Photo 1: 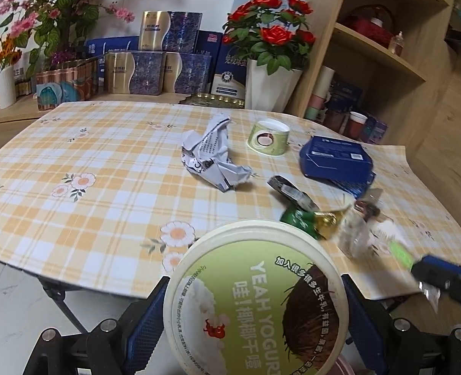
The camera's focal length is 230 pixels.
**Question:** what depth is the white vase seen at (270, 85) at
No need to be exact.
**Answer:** about 64 cm

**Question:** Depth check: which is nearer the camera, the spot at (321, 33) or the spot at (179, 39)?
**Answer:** the spot at (321, 33)

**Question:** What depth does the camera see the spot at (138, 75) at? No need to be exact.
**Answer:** about 73 cm

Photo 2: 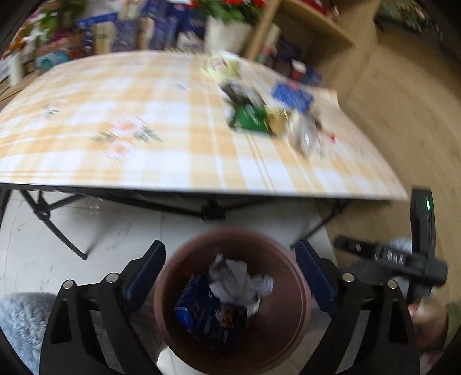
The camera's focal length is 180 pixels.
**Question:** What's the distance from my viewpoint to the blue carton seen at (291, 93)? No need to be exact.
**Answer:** about 32 cm

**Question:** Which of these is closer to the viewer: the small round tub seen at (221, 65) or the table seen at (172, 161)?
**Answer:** the table

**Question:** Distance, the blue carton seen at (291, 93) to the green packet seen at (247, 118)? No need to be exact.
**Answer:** about 19 cm

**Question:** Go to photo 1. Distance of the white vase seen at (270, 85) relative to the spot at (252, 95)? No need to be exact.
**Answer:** about 7 cm

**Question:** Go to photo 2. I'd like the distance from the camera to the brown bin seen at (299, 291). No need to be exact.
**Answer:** about 27 cm

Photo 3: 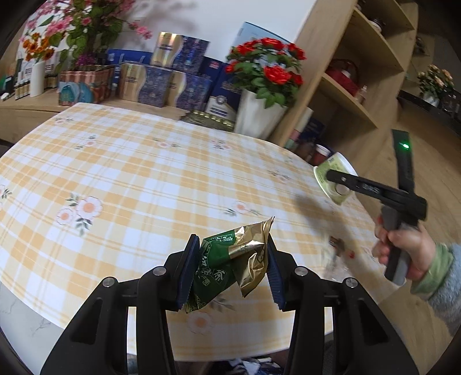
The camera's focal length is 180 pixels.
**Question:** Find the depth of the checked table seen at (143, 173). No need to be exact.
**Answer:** about 27 cm

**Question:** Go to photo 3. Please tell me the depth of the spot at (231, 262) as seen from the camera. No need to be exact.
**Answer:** about 11 cm

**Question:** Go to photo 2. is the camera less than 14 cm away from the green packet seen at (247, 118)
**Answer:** nope

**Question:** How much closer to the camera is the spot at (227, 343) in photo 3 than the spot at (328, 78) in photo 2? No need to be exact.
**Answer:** 50 cm

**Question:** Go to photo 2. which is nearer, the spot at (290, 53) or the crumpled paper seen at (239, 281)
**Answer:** the crumpled paper seen at (239, 281)

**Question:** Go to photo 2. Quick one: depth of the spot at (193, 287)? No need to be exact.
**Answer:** about 30 cm

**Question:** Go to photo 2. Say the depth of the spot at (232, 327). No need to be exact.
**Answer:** about 27 cm

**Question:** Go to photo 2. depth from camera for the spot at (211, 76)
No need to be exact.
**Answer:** about 33 cm

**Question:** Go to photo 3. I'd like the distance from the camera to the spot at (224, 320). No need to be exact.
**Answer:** about 15 cm

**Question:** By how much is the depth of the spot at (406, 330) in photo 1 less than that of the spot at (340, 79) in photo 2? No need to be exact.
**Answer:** 52 cm

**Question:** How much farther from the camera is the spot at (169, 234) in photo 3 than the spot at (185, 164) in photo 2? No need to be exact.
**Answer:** 6 cm

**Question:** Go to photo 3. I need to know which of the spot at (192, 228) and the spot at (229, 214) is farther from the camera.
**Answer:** the spot at (229, 214)

